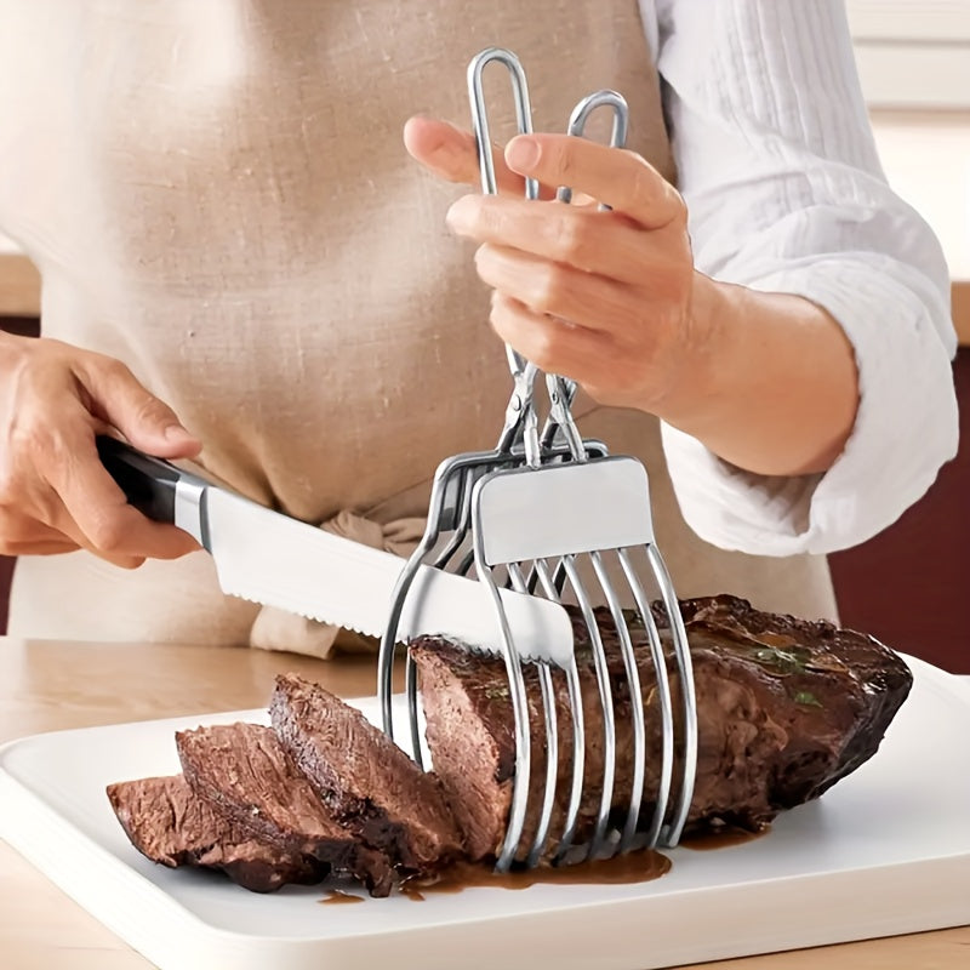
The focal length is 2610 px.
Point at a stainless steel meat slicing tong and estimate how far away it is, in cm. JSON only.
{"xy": [560, 558], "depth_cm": 94.3}
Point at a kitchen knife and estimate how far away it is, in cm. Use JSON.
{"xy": [326, 568], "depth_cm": 99.5}
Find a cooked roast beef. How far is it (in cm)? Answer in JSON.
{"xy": [406, 820], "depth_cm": 93.4}
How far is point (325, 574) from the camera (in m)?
0.996
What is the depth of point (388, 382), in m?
1.301
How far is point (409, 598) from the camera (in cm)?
97.7
